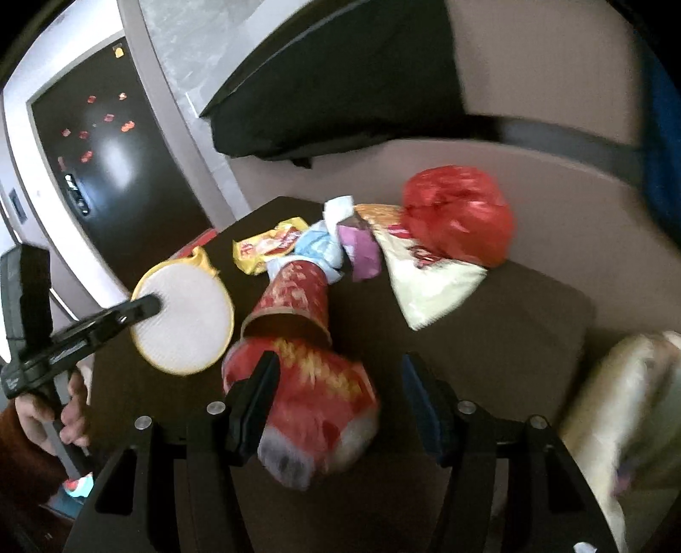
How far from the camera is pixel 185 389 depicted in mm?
219

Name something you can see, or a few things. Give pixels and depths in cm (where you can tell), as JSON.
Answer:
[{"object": "pale bag", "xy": [630, 404]}, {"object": "cream bag", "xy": [426, 281], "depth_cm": 20.6}, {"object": "red drink can", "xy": [315, 404]}, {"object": "red plastic bag", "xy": [460, 213], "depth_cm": 17.9}, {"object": "table", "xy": [490, 340], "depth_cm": 17.0}, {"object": "red paper cup", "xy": [294, 298], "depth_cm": 17.6}]

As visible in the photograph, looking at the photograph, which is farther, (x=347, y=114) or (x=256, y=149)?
(x=256, y=149)

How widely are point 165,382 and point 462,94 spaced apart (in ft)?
1.304

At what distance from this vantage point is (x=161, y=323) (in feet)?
0.637

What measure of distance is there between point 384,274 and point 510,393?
0.163m

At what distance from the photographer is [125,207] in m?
1.547

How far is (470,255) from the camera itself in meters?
0.195

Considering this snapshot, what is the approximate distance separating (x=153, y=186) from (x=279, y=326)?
2.251 m

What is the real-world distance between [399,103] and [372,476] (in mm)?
292

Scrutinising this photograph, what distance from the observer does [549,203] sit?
155 mm

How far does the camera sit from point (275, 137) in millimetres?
360

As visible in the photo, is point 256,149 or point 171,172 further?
point 171,172

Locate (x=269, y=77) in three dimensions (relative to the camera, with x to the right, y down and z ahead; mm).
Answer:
(-100, -305, 276)

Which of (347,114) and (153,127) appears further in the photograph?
(153,127)

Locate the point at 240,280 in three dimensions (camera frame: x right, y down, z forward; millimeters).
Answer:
(-129, -10, 330)

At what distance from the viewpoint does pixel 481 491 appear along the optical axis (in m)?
0.040

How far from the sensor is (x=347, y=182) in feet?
1.181
